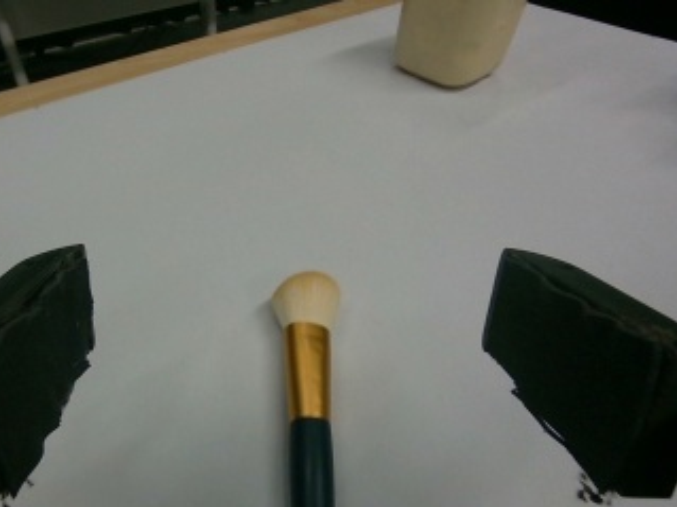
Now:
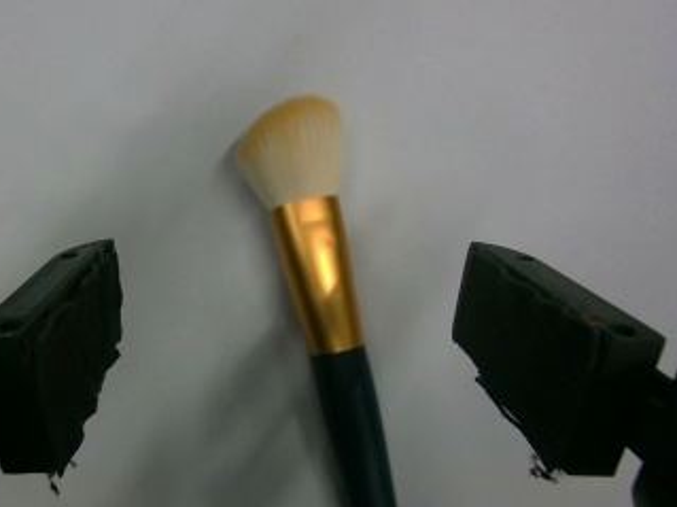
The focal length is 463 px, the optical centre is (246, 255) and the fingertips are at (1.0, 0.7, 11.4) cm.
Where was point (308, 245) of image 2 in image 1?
[304, 347]
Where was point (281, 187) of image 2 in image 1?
[295, 311]
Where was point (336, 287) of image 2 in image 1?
[317, 377]
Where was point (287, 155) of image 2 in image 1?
[302, 294]
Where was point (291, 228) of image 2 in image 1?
[296, 335]
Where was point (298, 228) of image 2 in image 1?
[300, 336]
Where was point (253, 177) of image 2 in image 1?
[279, 306]
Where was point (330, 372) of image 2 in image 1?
[300, 432]
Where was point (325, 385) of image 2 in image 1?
[295, 443]
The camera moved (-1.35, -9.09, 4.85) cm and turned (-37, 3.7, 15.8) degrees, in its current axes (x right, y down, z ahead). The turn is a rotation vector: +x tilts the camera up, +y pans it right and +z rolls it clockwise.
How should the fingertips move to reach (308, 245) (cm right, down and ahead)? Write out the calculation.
Same point in image 1: (304, 347)
Lens distortion: small
Without the rotation = (304, 347) rotated by (37, -3.7, -15.8) degrees = (257, 18)
Parallax in y = 18 - 245 = -227 px
Pixels from centre = 18 - 255 = -237 px
Depth = (focal length * move down - pixels from centre * move ahead) / parallax = (463 * (-9.09) - (-237) * 4.85) / (-227) = (-4208.67 - (-1149.45)) / (-227) = -3059.22 / (-227) = 13.5 cm
Right of the camera = (x - centre x) * depth / focal length = (308 - 246) * 13.5 / 463 = 1.8 cm
Down from the camera = (y - centre y) * depth / focal length = (245 - 255) * 13.5 / 463 = -0.3 cm
From the fingertips = (right, down, depth) - fingertips = (1.8, -0.3, 13.5) - (1.0, 0.7, 11.4) = (0.8, -1.0, 2.1) cm
Between the fingers? no
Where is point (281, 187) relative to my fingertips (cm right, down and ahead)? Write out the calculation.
Same point in image 1: (295, 311)
Lens distortion: small
Without the rotation = (295, 311) rotated by (37, -3.7, -15.8) degrees = (238, -23)
Parallax in y = -23 - 187 = -210 px
Pixels from centre = -23 - 255 = -278 px
Depth = (focal length * move down - pixels from centre * move ahead) / parallax = (463 * (-9.09) - (-278) * 4.85) / (-210) = (-4208.67 - (-1348.3)) / (-210) = -2860.37 / (-210) = 13.6 cm
Right of the camera = (x - centre x) * depth / focal length = (281 - 246) * 13.6 / 463 = 1.0 cm
Down from the camera = (y - centre y) * depth / focal length = (187 - 255) * 13.6 / 463 = -2.0 cm
From the fingertips = (right, down, depth) - fingertips = (1.0, -2.0, 13.6) - (1.0, 0.7, 11.4) = (0.0, -2.7, 2.2) cm
Between the fingers? no
